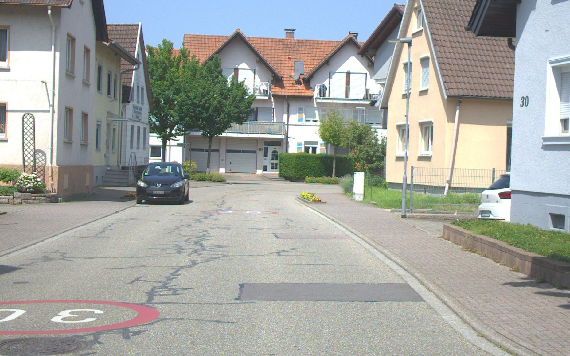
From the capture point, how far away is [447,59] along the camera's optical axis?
138 feet

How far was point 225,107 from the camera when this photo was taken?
63.9 m

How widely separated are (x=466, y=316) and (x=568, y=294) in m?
2.09

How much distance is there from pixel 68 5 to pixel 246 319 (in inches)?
968

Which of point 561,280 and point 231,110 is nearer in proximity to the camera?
point 561,280

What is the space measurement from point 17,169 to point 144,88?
85.1ft

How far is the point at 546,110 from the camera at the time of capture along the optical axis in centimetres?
2017

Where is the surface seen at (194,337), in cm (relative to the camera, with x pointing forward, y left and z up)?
(922, 80, -139)

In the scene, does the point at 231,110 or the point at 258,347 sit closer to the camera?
the point at 258,347

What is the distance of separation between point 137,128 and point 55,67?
2238 centimetres

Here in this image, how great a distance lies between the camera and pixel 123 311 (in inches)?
421

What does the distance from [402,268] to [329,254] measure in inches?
94.7

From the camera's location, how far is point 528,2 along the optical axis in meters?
21.0

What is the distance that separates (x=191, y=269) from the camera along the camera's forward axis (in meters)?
14.8

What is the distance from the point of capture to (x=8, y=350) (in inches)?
336

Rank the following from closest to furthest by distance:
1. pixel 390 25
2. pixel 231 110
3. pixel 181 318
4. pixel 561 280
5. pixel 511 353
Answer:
pixel 511 353 → pixel 181 318 → pixel 561 280 → pixel 390 25 → pixel 231 110

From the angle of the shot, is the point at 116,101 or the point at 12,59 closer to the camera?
the point at 12,59

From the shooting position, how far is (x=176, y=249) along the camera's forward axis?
715 inches

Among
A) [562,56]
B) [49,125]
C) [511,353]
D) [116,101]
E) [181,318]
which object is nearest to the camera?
[511,353]

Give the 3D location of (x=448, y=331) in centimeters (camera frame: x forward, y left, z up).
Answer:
(973, -151, -141)

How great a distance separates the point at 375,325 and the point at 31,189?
81.9ft

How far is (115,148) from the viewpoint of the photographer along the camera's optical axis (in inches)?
1988

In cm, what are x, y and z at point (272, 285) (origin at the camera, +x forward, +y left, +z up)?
(1299, 16, -132)
